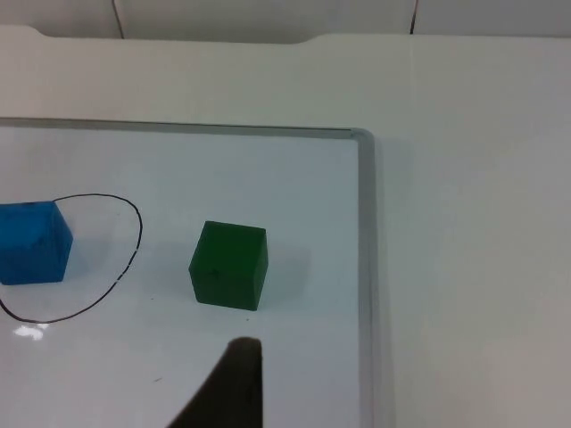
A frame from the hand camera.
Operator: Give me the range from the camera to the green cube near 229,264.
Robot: 39.9 cm
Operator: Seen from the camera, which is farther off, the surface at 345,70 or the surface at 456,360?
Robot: the surface at 345,70
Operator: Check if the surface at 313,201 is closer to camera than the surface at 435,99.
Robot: yes
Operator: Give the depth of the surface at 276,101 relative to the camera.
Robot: 62.2 cm
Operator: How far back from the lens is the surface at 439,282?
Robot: 44.6 cm
